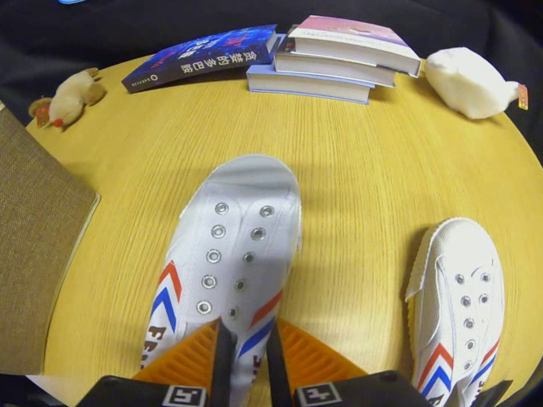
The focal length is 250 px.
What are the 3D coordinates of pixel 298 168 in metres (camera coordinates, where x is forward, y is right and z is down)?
(0.237, 0.026, -0.038)

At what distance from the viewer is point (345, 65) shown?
0.835 feet

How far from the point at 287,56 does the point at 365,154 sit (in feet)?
0.563

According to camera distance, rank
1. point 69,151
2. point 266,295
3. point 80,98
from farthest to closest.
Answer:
1. point 80,98
2. point 69,151
3. point 266,295

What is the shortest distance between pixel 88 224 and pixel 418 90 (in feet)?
1.697

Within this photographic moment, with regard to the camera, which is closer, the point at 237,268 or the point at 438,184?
the point at 237,268

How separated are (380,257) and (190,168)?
0.668 feet

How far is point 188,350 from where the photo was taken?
94 millimetres

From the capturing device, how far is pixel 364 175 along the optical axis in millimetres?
229

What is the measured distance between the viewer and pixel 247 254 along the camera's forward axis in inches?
5.48

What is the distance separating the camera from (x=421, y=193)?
21.4cm

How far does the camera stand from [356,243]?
190mm

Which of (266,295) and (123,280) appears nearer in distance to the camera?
(266,295)

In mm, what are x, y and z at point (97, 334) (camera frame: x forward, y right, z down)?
(148, -148, 127)

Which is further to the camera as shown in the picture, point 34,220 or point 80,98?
point 80,98

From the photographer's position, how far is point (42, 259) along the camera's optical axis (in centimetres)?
15.0

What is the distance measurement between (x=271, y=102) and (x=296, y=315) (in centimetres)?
28.2

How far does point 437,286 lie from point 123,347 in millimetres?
239

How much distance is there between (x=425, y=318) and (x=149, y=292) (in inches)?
8.19

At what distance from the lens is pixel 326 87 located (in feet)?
0.949

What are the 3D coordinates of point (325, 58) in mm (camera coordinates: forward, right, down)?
(253, 70, -205)

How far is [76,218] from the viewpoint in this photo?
0.651ft

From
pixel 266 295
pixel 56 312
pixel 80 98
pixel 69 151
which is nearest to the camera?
pixel 266 295
